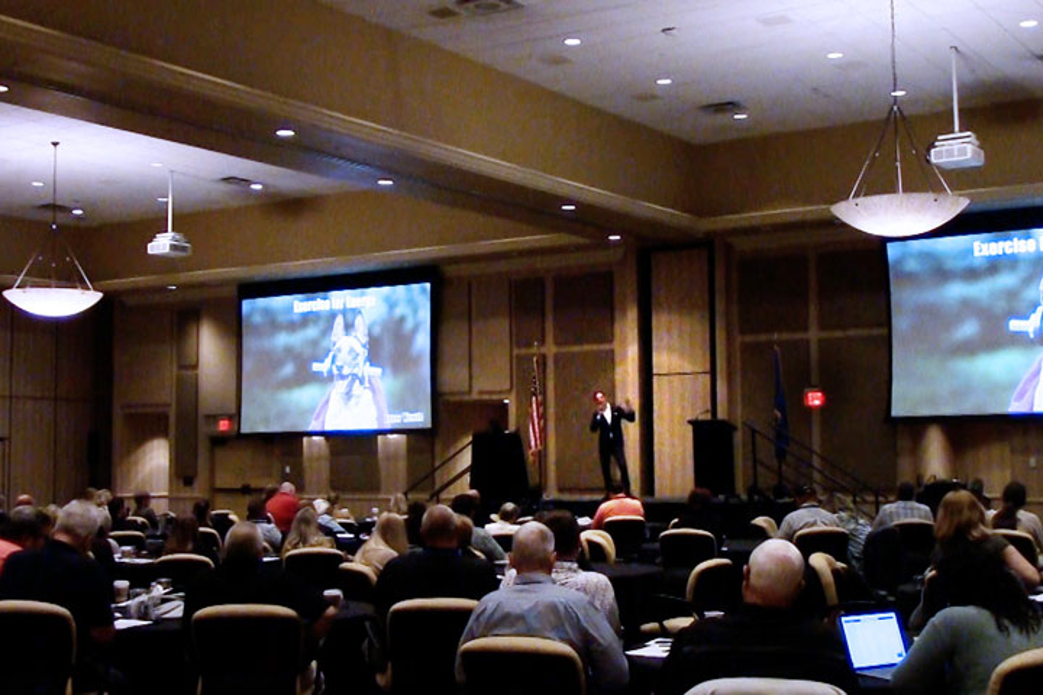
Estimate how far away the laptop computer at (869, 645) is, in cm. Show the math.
Opposite edges: (843, 642), (909, 642)
Actual size ~ 23.9 cm
Size in pixels = 909 - 843 = 66 px
Focal length ~ 1370 px
Distance = focal length * actual size / size in pixels = 1370 * 23.9 / 66 = 496.1 cm
